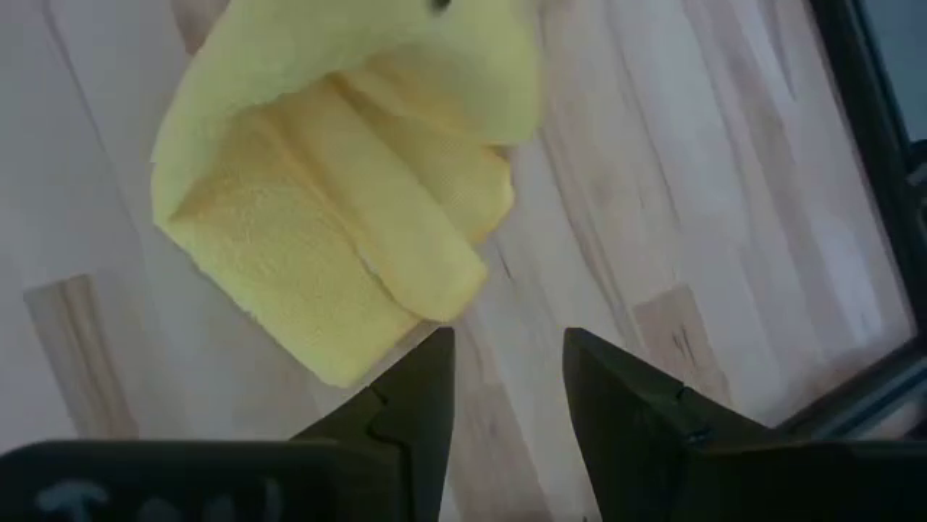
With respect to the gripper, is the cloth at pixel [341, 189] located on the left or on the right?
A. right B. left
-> B. left
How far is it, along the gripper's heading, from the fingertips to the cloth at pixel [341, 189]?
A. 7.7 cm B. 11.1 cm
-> B. 11.1 cm
